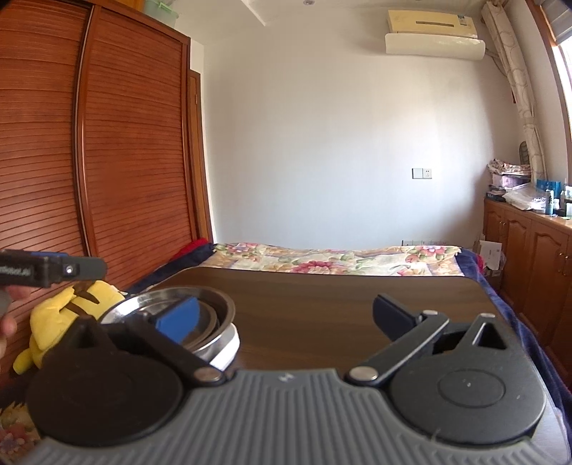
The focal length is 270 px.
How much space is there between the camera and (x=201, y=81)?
2.319 meters

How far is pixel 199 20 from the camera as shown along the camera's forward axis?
1.773m

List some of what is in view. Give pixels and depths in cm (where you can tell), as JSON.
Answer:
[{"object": "wardrobe", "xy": [107, 143], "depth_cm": 87.0}, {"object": "plush toy", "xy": [64, 315]}]

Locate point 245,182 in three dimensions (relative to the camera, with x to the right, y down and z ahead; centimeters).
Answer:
(-39.7, -49.9, 243.0)

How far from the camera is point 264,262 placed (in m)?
1.437

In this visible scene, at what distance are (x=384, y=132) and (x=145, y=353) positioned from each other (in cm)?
225.3

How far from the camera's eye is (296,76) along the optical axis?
2053 mm

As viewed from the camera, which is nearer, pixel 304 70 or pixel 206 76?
pixel 304 70

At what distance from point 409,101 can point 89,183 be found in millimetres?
2252

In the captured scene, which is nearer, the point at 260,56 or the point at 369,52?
the point at 369,52

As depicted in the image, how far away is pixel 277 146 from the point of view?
226.1 cm

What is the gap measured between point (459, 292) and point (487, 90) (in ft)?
7.501

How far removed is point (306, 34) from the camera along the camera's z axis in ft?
6.290

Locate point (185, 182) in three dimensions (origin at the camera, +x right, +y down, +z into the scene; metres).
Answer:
(-0.584, -0.304, 1.414)

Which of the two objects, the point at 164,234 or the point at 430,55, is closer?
the point at 164,234

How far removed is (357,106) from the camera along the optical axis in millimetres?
1973

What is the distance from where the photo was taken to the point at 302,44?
1959 millimetres

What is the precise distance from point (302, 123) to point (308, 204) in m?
0.721
